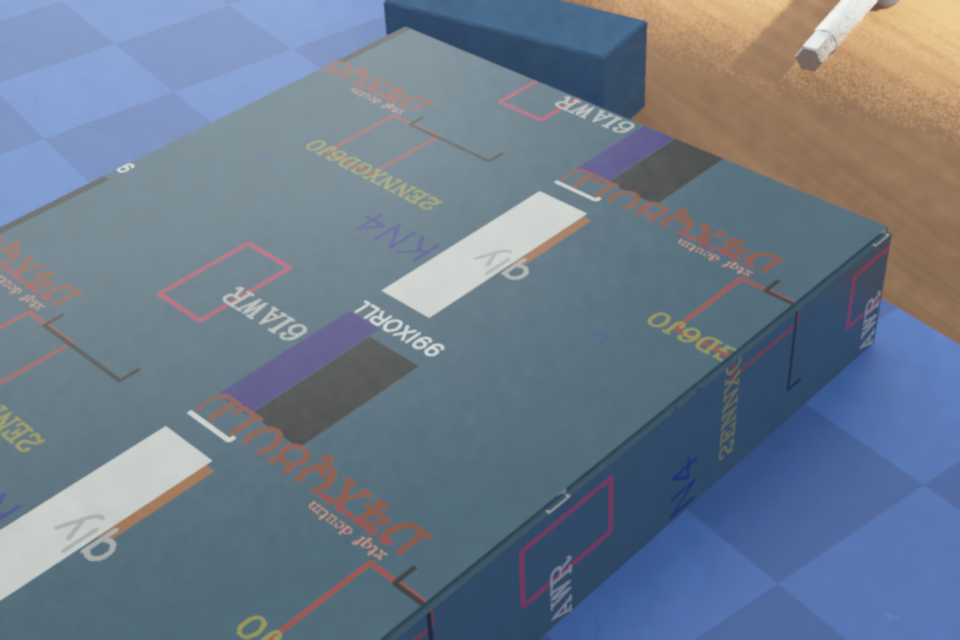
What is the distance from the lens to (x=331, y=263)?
26.3 cm

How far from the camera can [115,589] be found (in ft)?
0.665

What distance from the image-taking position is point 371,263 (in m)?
0.262

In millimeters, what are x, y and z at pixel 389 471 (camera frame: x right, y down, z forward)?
(-14, 23, 219)

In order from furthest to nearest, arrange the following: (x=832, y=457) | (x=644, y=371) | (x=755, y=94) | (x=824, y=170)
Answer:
(x=755, y=94)
(x=824, y=170)
(x=832, y=457)
(x=644, y=371)

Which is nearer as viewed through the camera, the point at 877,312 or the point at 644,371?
the point at 644,371

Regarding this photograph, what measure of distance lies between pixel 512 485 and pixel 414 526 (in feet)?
0.054

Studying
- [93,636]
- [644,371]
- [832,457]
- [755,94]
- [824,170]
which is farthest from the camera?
[755,94]

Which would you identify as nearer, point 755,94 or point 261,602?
point 261,602

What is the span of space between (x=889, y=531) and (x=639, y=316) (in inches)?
2.19

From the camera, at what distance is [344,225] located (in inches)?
10.73

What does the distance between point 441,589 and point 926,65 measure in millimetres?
236

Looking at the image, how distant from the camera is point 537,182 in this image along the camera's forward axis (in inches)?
11.08

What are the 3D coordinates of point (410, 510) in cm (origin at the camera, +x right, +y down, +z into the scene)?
(-1.0, 2.8, 21.2)

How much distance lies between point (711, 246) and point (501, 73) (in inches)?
3.10

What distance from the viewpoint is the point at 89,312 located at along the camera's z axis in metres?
0.254

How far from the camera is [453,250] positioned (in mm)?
264

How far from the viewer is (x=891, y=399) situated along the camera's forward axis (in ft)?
0.877

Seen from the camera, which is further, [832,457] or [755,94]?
[755,94]

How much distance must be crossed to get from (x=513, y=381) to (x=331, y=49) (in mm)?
181

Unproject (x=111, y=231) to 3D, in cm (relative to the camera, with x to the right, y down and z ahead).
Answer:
(-7.1, -1.7, 27.4)

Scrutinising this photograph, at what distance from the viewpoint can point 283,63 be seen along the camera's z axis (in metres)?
0.383

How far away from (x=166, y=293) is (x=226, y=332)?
0.017 metres
